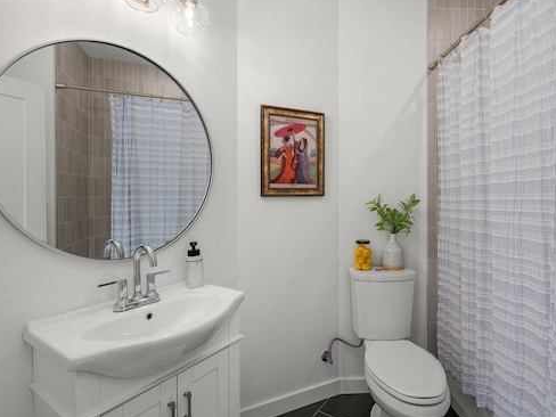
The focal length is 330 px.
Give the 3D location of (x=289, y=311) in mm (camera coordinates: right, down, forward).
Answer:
(77, 607, 1953)

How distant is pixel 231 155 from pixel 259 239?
1.60 feet

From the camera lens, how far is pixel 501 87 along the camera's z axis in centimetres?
125

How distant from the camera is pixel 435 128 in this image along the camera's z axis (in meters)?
1.98

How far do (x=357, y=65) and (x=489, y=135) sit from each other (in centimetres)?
95

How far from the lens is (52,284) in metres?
1.27

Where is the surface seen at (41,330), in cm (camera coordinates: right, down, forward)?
(-78, 40, 117)

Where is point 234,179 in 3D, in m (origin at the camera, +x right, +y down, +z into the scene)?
(-0.23, -0.16, 1.79)

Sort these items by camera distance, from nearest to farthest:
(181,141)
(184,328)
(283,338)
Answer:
(184,328) → (181,141) → (283,338)

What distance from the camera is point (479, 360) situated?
4.76 ft

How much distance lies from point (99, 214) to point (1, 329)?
0.47 metres

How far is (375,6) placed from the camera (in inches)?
77.7

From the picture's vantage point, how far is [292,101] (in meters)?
1.89

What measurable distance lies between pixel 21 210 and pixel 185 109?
76cm

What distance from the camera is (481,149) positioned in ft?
4.63

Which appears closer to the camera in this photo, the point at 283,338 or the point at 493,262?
the point at 493,262

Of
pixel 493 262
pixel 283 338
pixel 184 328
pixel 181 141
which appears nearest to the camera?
pixel 184 328

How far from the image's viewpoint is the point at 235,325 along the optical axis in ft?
4.78

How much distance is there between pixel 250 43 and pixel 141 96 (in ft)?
2.24

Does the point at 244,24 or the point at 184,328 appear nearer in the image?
the point at 184,328

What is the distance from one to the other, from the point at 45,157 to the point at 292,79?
1.26m

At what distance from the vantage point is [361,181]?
2017 millimetres

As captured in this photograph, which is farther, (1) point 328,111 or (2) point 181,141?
(1) point 328,111
